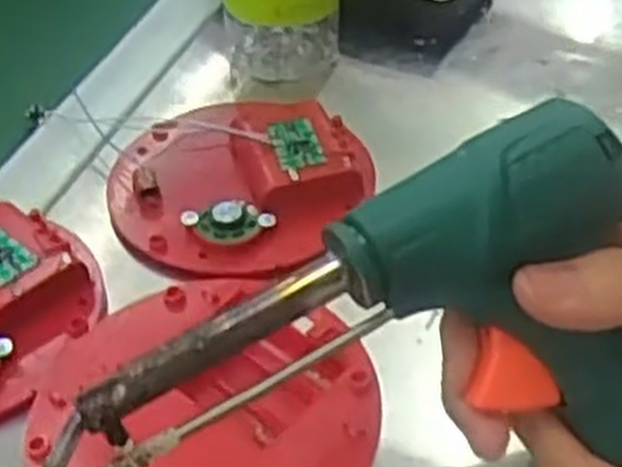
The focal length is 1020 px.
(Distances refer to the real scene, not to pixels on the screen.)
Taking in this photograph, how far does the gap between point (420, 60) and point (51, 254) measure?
9.92 inches

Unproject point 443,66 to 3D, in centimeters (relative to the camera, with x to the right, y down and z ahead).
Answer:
(7.3, -9.3, 56.9)

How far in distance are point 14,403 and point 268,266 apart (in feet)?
0.388

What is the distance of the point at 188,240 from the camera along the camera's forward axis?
0.445 meters

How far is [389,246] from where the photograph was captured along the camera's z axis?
0.954ft

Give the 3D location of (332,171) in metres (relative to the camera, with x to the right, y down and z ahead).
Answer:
(0.009, -0.028, 0.456)

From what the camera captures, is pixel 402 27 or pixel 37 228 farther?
pixel 402 27

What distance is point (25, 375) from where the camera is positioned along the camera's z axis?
0.389 m

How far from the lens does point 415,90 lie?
56.2cm

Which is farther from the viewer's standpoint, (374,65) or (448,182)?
(374,65)

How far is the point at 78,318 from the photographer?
411 millimetres

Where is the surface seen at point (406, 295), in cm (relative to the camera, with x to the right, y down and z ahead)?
(2.8, 1.8, 29.9)

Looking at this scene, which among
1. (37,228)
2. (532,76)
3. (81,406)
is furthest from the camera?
(532,76)

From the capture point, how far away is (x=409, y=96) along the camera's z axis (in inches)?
22.04

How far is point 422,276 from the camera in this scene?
29.4 centimetres

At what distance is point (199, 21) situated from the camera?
23.37 inches

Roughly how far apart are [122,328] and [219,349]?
0.121m

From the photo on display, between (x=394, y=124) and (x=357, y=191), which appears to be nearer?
(x=357, y=191)

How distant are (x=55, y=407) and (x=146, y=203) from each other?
125mm

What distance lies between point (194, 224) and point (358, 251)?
0.545 ft

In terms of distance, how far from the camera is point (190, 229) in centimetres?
44.6

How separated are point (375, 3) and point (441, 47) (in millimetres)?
45

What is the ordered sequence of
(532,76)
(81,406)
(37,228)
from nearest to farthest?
(81,406)
(37,228)
(532,76)
